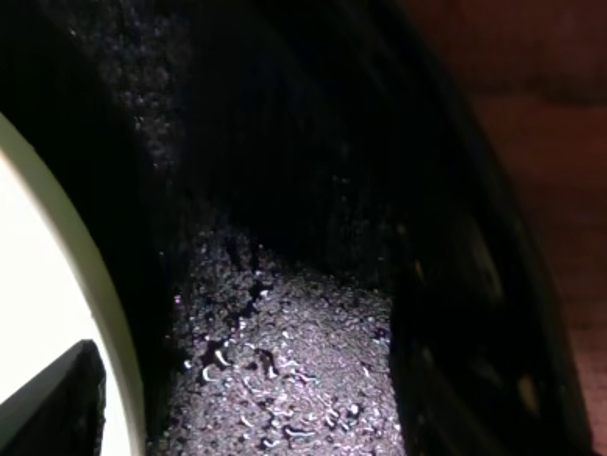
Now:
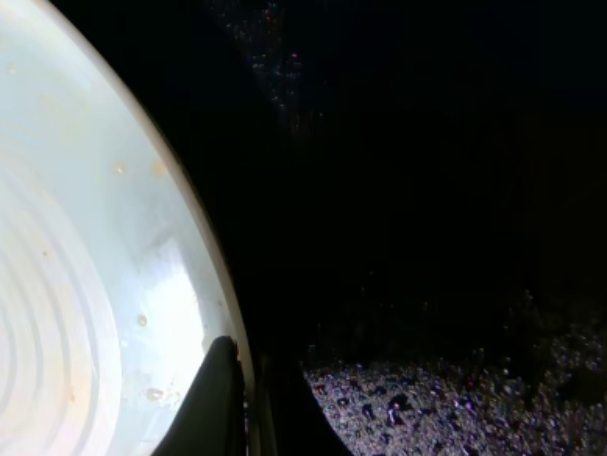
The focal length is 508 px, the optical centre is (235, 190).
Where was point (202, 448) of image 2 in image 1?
on the gripper
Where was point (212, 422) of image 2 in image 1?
on the gripper
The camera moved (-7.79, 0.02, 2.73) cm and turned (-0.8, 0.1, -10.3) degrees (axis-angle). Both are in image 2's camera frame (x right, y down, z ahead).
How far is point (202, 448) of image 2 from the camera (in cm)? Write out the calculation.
Match in image 1: it moves with the camera, so can't triangulate
Estimated depth: about 5.8 cm
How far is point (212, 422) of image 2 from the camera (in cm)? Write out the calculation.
Match in image 1: it moves with the camera, so can't triangulate
Estimated depth: about 6.3 cm
